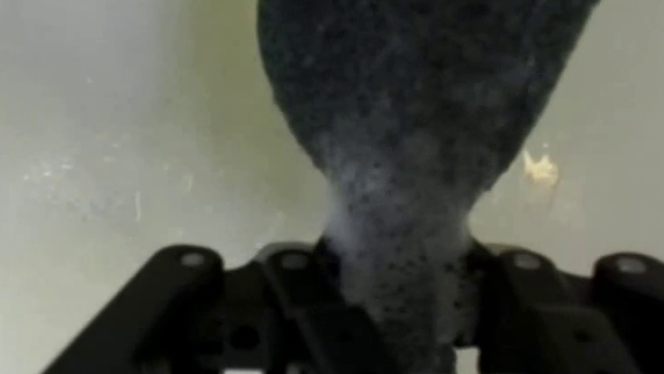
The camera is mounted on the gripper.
Calculate the distance from the sponge located at (444, 9) to the spot at pixel (210, 205). Use mm. Number only.
103
Which is nearer to us in this shot, the spot at pixel (123, 78) or the sponge located at (444, 9)?
sponge located at (444, 9)
What's the camera's distance to the spot at pixel (172, 120), in mm? Number only.
186
So how far away from us is the spot at pixel (11, 151) in this picture, in mm? Number only.
179
